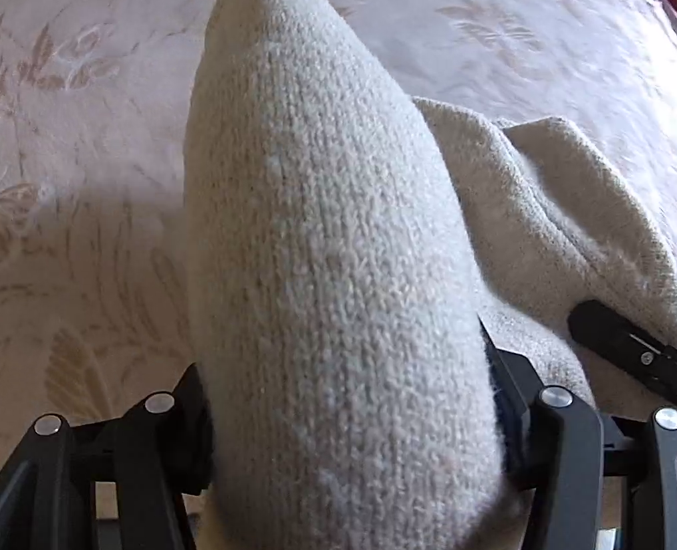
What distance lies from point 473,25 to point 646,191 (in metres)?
0.302

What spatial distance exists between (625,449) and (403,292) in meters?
0.060

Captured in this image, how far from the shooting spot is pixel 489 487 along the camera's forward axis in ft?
0.230

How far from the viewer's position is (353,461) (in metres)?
0.066

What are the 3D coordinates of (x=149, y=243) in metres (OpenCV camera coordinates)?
(-0.126, -0.018, 0.252)

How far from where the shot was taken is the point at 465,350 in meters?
0.081

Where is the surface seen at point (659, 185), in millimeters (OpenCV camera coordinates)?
(433, -104, 419)

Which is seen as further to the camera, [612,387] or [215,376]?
[612,387]

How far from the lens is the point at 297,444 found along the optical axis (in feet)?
0.222

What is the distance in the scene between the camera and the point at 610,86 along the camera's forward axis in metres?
0.438

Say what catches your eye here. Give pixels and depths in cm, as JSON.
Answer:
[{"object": "cream knit garment", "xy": [331, 261], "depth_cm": 7.8}, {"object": "bedspread", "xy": [25, 48], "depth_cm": 24.5}]

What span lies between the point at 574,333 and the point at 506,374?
0.088 m

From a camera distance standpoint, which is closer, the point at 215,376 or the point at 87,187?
the point at 215,376

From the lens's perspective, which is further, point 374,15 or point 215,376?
point 374,15

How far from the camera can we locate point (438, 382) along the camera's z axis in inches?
2.90

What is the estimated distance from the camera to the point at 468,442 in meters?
0.071

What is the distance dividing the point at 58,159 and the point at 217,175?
0.243 m

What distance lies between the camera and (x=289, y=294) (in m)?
0.075
